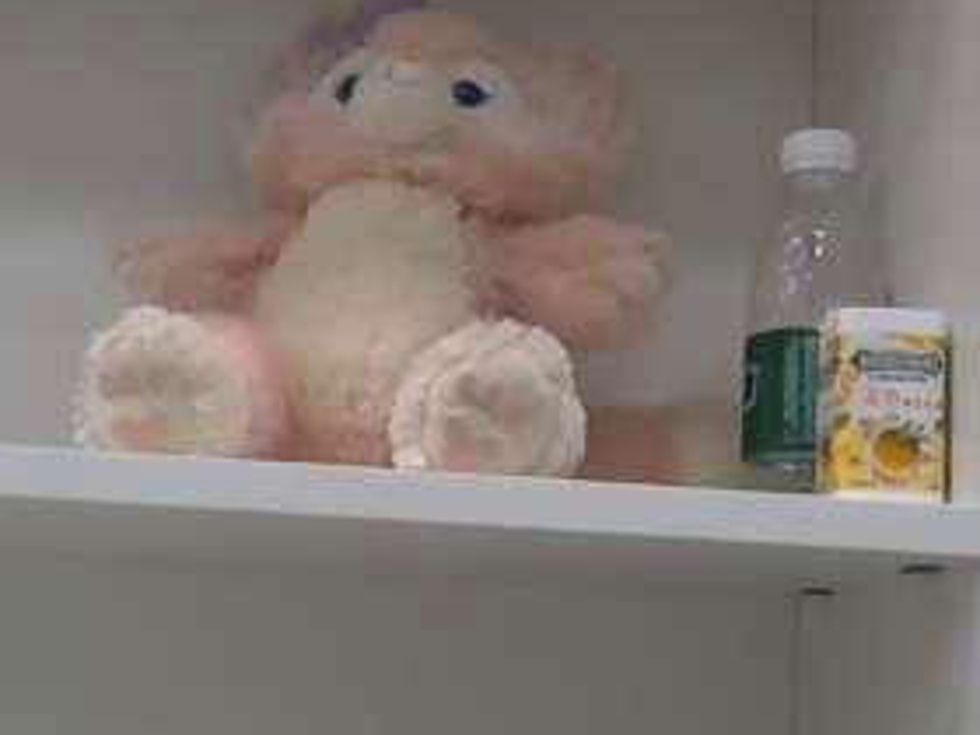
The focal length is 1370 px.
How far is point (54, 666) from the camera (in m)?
0.702
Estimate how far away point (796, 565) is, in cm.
54.5
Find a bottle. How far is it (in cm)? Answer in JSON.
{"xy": [813, 264], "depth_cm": 59.2}
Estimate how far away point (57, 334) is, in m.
0.718
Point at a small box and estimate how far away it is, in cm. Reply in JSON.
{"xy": [883, 358], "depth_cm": 52.2}
